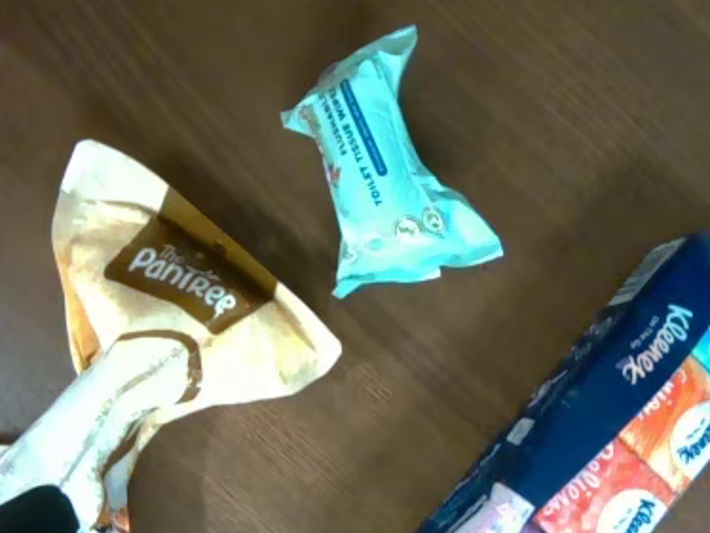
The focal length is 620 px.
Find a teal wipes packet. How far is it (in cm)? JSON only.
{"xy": [412, 228], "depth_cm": 28.4}
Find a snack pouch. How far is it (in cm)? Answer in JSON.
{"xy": [198, 338], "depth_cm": 27.1}
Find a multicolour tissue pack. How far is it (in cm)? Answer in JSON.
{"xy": [553, 511], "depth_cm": 26.7}
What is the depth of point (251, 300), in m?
0.285
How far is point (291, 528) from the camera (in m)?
0.309
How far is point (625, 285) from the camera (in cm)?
33.3
